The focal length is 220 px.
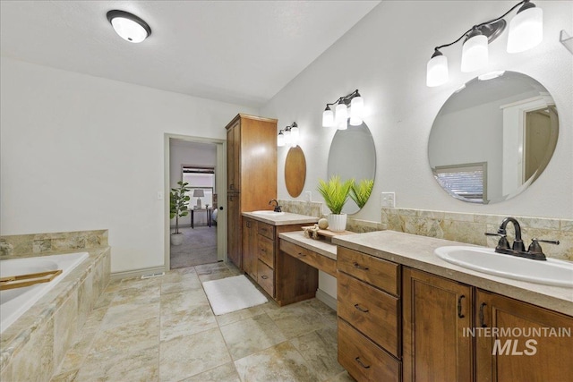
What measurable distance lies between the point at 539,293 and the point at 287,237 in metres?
1.63

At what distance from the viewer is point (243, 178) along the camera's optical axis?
3135mm

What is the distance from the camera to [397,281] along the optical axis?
1066 mm

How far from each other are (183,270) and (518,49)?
4.03m

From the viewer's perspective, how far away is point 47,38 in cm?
216

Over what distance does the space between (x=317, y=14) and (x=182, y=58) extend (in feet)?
5.25

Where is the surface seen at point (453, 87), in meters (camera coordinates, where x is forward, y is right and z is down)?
(1.37, 1.05, -0.66)

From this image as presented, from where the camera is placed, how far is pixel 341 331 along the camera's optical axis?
1.41m

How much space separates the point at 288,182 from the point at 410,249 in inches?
81.3

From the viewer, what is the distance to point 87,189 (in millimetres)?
2854

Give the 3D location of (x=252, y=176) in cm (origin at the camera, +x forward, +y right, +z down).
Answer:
(321, -51, -21)

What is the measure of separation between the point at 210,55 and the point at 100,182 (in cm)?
223

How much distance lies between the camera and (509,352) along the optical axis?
2.42 feet

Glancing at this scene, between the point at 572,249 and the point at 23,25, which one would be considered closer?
the point at 572,249

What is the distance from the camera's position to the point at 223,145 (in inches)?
149

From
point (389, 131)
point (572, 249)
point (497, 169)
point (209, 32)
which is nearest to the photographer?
point (572, 249)

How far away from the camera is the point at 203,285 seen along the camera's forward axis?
2787 millimetres

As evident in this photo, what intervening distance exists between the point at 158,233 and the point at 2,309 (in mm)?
1871

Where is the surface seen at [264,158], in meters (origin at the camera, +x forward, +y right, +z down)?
(3.30, -0.33, -0.49)

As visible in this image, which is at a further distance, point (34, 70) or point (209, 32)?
point (34, 70)

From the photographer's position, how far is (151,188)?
3219mm

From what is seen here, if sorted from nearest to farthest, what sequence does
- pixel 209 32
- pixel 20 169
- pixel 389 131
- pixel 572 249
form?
pixel 572 249, pixel 389 131, pixel 209 32, pixel 20 169

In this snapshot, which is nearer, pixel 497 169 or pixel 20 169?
pixel 497 169
